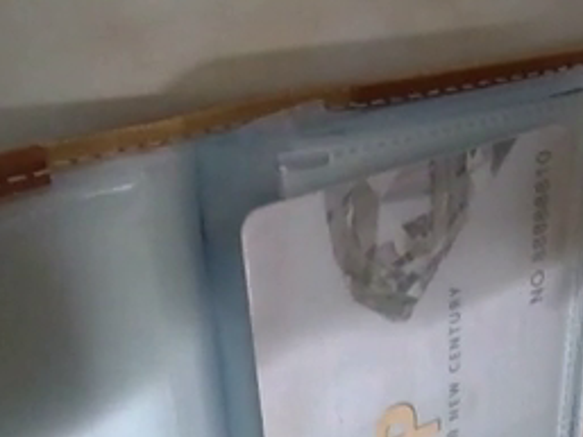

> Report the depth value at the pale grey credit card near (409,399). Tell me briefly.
Looks like 13.1 cm.
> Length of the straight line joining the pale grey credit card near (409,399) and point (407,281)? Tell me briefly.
Best guess: 2.0 cm.
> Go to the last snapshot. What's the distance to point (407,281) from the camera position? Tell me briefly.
12.4 cm from the camera.
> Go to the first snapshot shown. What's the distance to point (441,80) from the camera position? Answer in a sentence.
I'd say 12.9 cm.
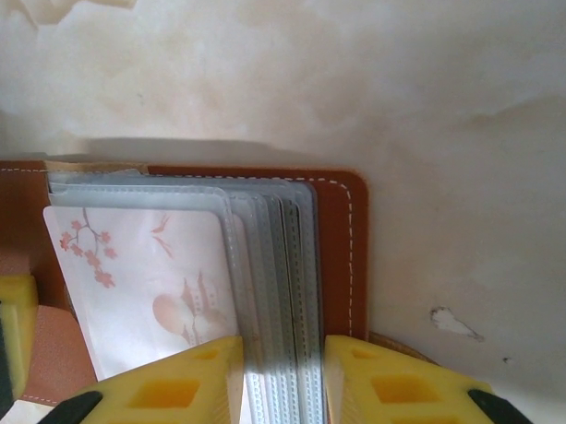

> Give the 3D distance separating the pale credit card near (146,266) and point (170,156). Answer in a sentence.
It comes to 3.0 cm.
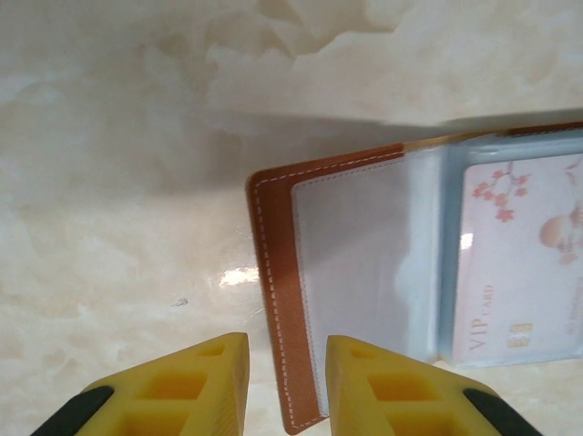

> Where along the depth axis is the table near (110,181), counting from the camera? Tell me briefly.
Roughly 13.8 cm from the viewpoint.
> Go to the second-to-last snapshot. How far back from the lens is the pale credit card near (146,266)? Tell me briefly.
9.7 cm or so.
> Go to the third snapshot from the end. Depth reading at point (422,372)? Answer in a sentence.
The camera is 13.1 cm from point (422,372).
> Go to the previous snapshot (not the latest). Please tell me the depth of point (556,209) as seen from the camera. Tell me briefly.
About 6.6 cm.
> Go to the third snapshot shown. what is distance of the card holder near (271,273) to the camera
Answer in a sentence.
It's roughly 14.0 cm from the lens.
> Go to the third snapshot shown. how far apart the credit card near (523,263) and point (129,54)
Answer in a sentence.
It comes to 16.5 cm.
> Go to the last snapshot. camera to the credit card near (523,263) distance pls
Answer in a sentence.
The depth is 13.7 cm.
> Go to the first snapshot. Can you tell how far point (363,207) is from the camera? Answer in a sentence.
It's about 11.7 cm away.
